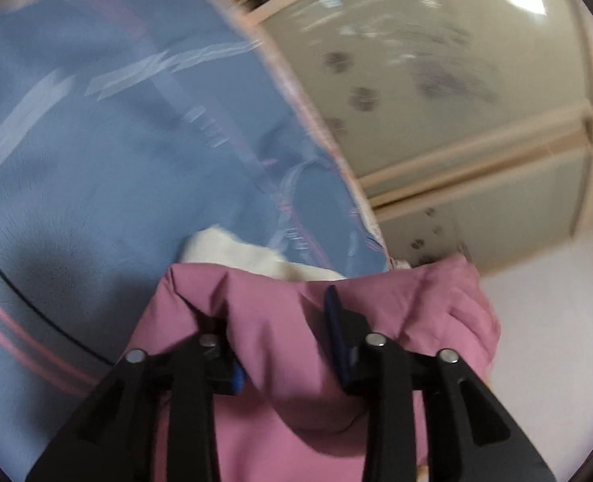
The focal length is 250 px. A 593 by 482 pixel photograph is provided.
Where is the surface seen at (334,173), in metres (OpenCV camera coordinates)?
(0.114, -0.201, 0.713)

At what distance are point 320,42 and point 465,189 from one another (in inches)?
33.92

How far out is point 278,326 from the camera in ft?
0.303

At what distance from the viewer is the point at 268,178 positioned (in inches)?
14.65

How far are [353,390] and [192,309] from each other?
70mm

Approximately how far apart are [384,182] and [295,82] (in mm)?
569

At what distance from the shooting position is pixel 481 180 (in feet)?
2.833

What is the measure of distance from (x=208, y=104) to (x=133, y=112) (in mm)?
134

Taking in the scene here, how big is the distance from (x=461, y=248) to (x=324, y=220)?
1106 millimetres

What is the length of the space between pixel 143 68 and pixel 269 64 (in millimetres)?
444

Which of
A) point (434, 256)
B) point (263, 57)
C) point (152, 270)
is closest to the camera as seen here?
point (152, 270)

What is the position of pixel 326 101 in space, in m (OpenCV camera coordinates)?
(0.109, -0.490, 0.773)

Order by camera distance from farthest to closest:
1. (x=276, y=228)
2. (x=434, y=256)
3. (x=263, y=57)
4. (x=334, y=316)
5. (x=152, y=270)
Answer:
(x=434, y=256), (x=263, y=57), (x=276, y=228), (x=152, y=270), (x=334, y=316)

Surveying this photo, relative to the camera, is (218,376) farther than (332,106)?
No

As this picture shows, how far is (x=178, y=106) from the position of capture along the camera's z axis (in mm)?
232

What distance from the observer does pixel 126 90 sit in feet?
0.547

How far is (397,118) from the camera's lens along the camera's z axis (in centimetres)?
76.7

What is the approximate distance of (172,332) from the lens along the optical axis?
8.6 centimetres

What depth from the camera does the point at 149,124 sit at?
18.9 cm

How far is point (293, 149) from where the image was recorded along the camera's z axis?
0.497 meters

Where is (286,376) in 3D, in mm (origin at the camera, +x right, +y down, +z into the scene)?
(-3, 50, 80)

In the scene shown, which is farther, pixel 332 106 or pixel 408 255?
pixel 408 255
